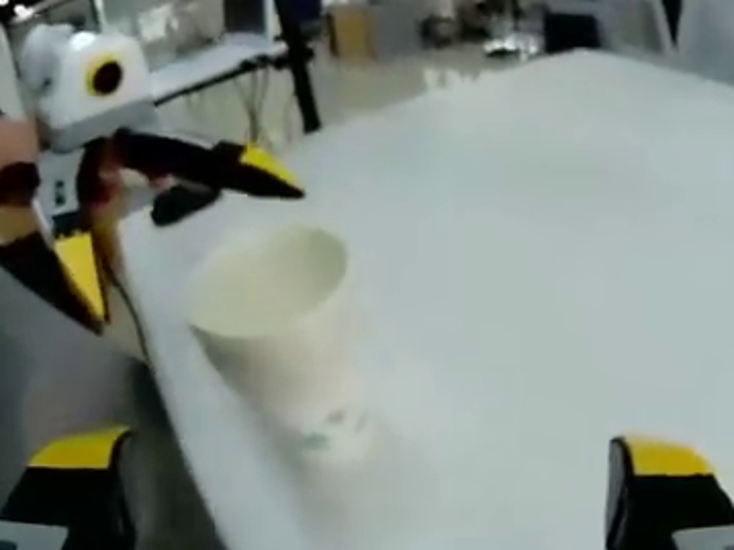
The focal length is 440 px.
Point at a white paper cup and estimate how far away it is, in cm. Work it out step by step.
Position in the image: (270, 313)
Endpoints: (260, 231), (287, 434)
Size in pixels = √((287 - 260)² + (434 - 231)²) = 205 px
Real size ≈ 9.8 cm
Depth = focal length · real size / size in pixels = 440 · 9.8 / 205 = 21.0 cm
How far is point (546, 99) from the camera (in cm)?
68.0
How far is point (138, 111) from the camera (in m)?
0.248
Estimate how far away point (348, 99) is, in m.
3.837
